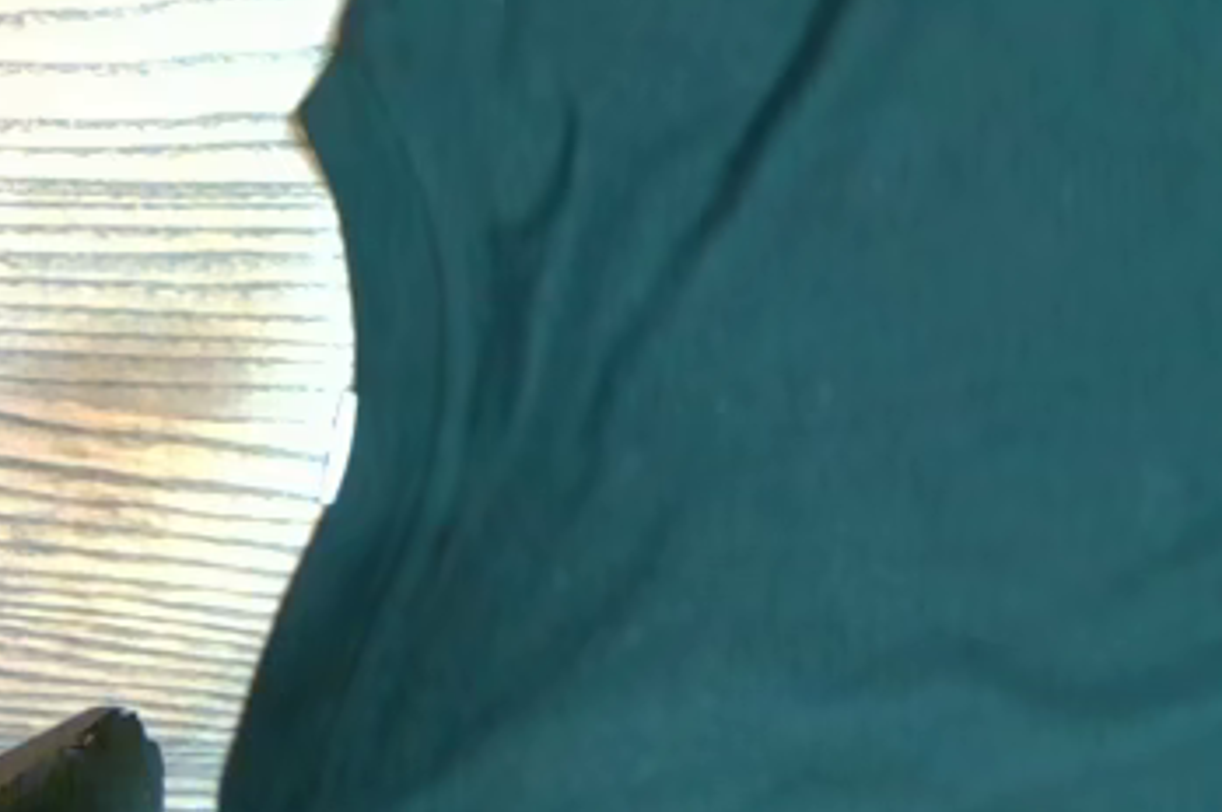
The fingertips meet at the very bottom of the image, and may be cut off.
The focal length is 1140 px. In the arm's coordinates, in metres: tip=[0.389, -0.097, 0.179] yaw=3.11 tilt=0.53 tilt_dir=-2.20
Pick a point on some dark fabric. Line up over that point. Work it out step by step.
Dark fabric: at (1069, 159)
Where the gripper would land: (455, 497)
Offset right in the picture ≈ 0.168 m
Offset up in the picture ≈ 0.089 m
Picture right, in the arm's axes = (cos(yaw), sin(yaw)) = (cos(3.11), sin(3.11)) = (-1.000, 0.032)
Picture up, in the arm's axes = (-sin(yaw), cos(yaw)) = (-0.032, -1.000)
Move = offset right × picture right + offset up × picture up = 0.168 × (-1.000, 0.032) + 0.089 × (-0.032, -1.000) = (-0.171, -0.084) m
New position = tip + move = (0.389, -0.097) + (-0.171, -0.084) = (0.218, -0.181) m
Distance to move = √((-0.171)² + (-0.084)²) = 0.191 m
Lined up before the move (within 0.02 m)? 0.191 ≥ 0.02, so no
